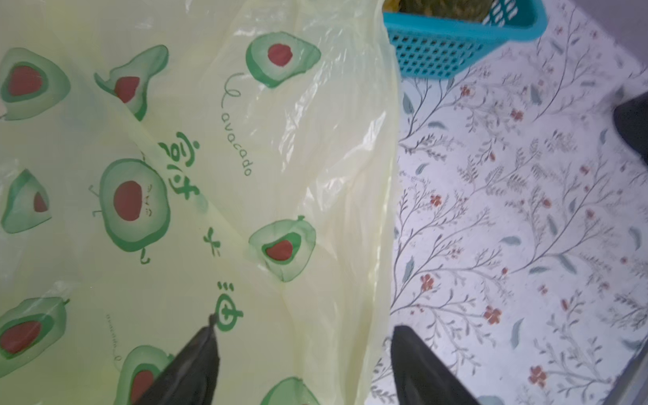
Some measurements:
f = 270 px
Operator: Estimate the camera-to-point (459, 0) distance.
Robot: about 25.6 cm
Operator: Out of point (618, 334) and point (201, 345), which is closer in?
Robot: point (201, 345)
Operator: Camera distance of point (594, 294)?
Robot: about 30.9 cm
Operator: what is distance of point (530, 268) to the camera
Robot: about 30.6 cm
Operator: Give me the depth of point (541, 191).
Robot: about 33.3 cm
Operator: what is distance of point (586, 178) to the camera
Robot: about 34.8 cm
